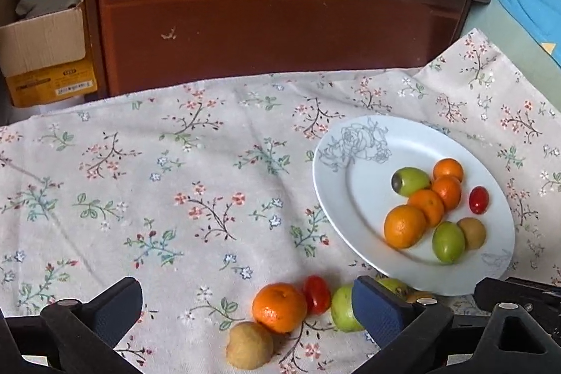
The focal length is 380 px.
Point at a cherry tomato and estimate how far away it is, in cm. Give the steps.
Pixel: (316, 293)
Edges: (312, 274), (322, 313)
Span in pixels = √((322 - 312)² + (313 - 274)²) = 40 px
True span ≈ 2.6 cm
Distance = focal length · true span / span in pixels = 380 · 2.6 / 40 = 24.7 cm
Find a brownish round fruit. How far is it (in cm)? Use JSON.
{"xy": [250, 346], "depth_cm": 19.9}
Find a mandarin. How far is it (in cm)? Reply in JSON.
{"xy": [278, 307], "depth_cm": 21.3}
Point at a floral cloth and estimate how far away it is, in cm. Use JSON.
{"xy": [157, 196], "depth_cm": 29.1}
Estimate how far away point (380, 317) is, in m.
0.111
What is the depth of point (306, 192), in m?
0.311
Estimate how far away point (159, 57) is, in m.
0.341
